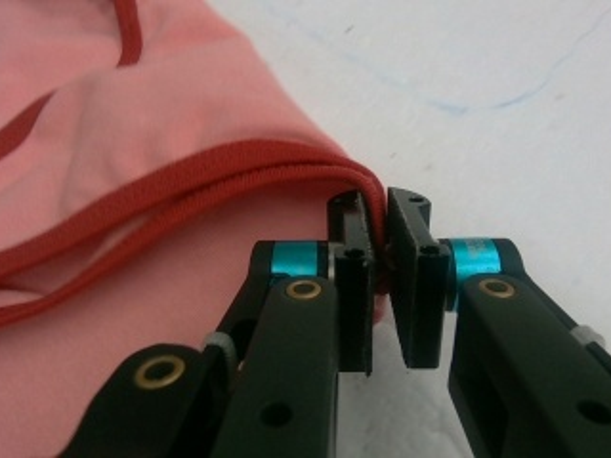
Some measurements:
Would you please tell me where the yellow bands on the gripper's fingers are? The bands are turquoise blue, not yellow.
Pixel <440, 289> is how far from the red-edged fabric at <168, 182>? Answer in a sentence. A string stretched from the red-edged fabric at <168, 182> to pixel <440, 289> would measure 64 millimeters.
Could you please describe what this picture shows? A black robotic gripper is pinching the edge of a pink piece of fabric with red trim, which lies on a whitish surface.
Could you check if pixel <400, 367> is closer to the camera than 200 millimeters? Answer yes or no. Yes
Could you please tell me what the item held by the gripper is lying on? The fabric is lying on a whitish surface.
How far back from the lens is the red-edged fabric at <168, 182>? Answer in a sentence. Along the camera's viewing axis, the red-edged fabric at <168, 182> is 96 millimeters out.
Estimate the camera's range to pixel <440, 289>. Tell me briefly. Measured from the camera, pixel <440, 289> is 82 millimeters away.
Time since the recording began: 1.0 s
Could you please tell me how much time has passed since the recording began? 1.0 s have passed since the recording began.
